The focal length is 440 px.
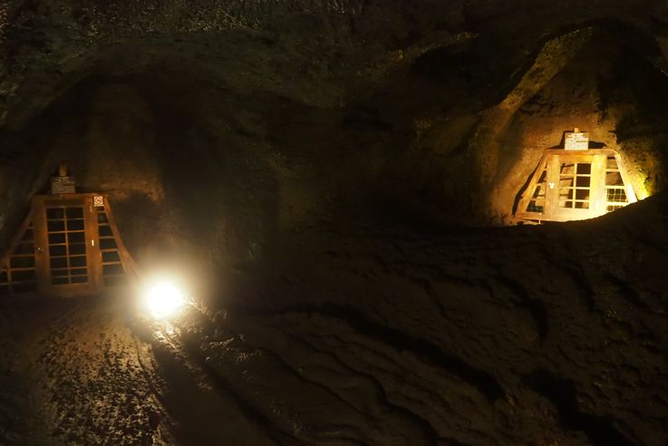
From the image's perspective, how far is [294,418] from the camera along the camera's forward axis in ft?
11.8

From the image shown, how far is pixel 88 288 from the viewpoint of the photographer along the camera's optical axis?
7777 millimetres

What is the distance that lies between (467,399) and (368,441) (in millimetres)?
768

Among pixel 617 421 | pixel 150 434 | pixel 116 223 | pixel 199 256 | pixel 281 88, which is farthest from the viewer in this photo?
pixel 116 223

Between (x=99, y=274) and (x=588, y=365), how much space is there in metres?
7.62

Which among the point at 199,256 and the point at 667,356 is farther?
the point at 199,256

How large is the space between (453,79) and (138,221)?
594cm

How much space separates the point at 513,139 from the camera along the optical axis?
22.7ft

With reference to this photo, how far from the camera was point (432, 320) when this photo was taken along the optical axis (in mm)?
3713

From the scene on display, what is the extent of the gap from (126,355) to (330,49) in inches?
159

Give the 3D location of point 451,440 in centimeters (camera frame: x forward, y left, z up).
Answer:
(294, -78, -144)

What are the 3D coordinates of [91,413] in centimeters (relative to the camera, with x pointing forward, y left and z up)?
(397, 217, -170)

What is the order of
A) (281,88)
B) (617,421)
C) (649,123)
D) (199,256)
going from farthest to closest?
(199,256)
(649,123)
(281,88)
(617,421)

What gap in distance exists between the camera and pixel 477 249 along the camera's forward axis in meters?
3.95

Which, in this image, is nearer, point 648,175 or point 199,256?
point 648,175

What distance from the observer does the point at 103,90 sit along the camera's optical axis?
6.20 m

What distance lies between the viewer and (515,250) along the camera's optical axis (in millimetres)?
3738

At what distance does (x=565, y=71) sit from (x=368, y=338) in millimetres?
4760

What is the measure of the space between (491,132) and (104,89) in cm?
548

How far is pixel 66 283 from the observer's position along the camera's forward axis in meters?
8.18

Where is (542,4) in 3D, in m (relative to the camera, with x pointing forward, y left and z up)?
(3.48, -1.63, 1.71)

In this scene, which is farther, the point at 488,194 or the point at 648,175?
the point at 488,194

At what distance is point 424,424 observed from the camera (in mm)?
3107
